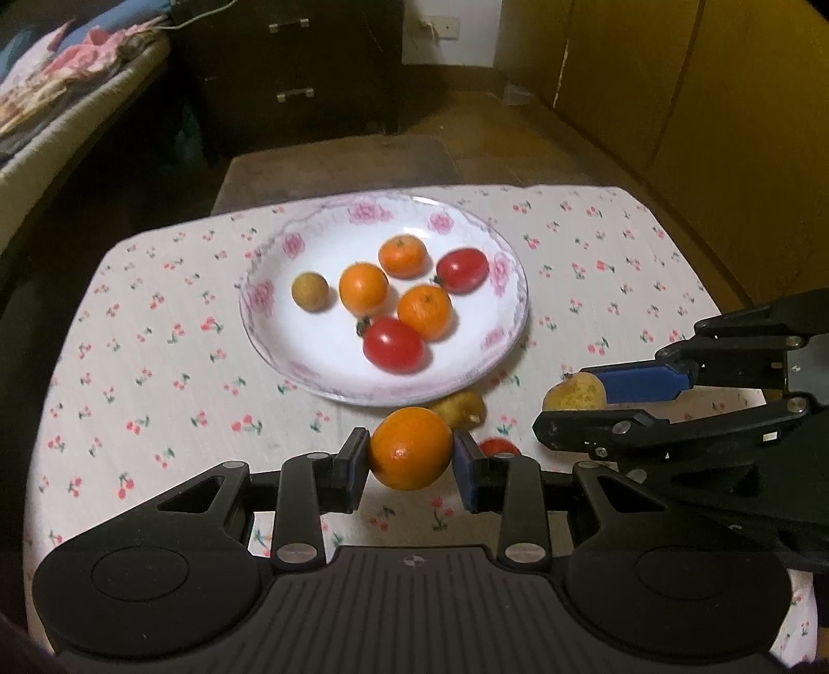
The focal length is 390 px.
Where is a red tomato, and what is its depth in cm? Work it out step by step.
Pixel: (465, 267)
Opposite edges: (446, 254), (477, 285)
Size in pixels = sqrt((477 - 446)^2 + (285 - 254)^2) = 44 px
Real size: about 3.1 cm
Depth = focal length * real size / size in pixels = 390 * 3.1 / 44 = 27.5 cm
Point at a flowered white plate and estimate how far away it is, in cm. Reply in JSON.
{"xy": [315, 349], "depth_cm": 24.1}
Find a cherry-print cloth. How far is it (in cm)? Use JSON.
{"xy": [162, 389], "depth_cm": 22.5}
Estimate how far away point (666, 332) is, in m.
0.272
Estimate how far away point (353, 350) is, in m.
0.245
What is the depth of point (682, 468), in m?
0.092
